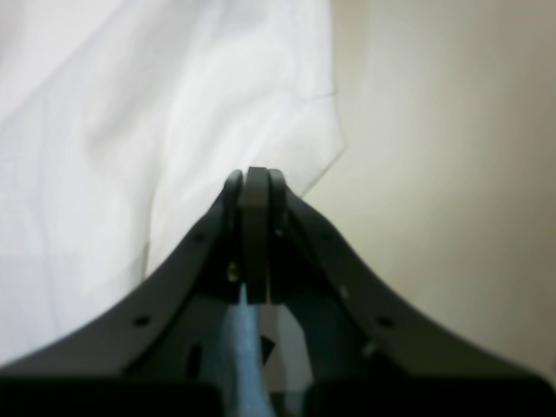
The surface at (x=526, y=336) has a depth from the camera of 13 centimeters.
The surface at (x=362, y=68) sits 12 centimeters from the camera.
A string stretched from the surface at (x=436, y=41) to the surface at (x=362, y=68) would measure 3 centimeters.
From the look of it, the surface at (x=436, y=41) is 12 centimeters from the camera.
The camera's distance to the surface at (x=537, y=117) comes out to 12 centimeters.
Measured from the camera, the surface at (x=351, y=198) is 12 centimeters away.
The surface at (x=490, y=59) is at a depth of 12 centimeters.
